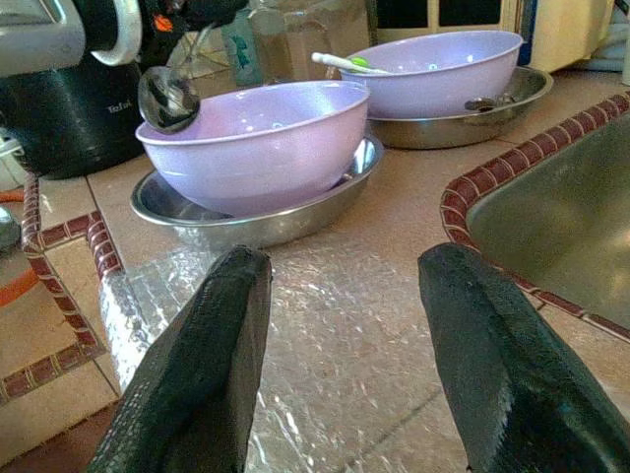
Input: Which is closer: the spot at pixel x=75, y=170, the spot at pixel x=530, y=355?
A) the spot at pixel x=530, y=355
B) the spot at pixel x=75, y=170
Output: A
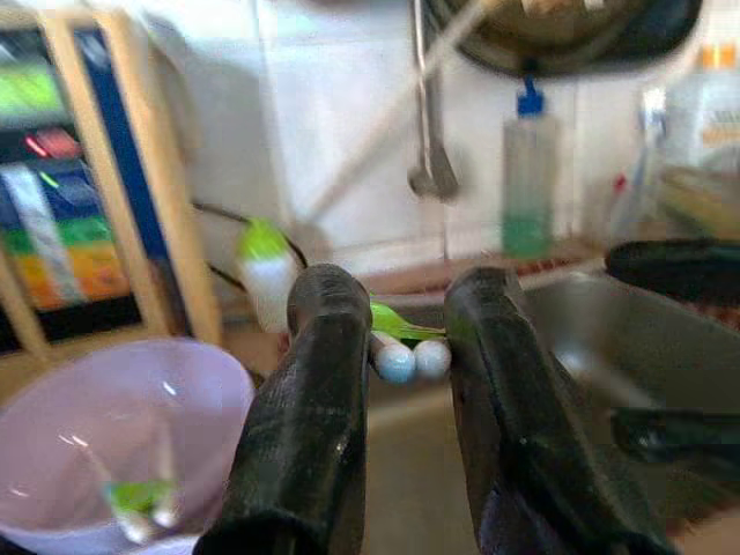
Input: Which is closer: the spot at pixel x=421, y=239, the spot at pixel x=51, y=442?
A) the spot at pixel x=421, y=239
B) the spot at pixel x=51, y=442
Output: B
